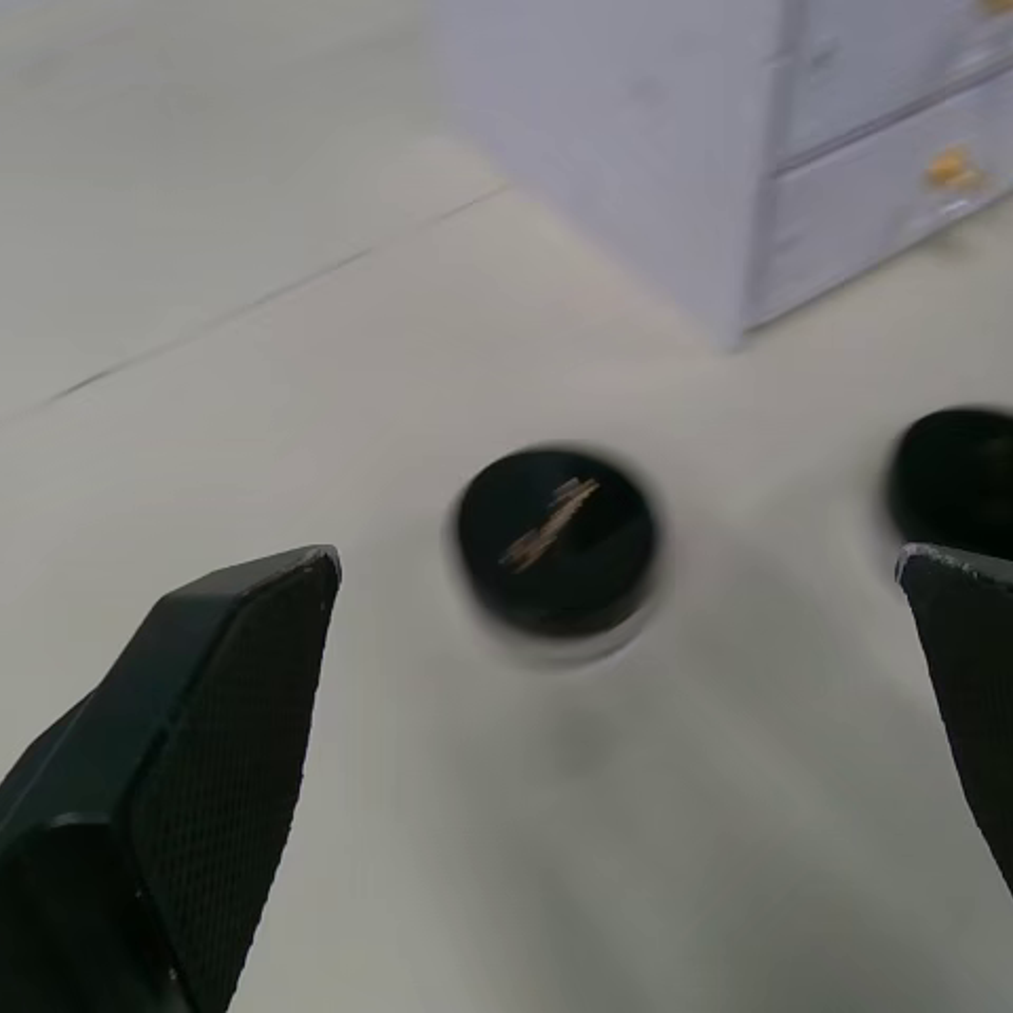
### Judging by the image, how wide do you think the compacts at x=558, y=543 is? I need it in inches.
Approx. 1.9 inches.

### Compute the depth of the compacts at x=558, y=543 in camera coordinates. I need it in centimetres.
Approx. 20.1 centimetres.

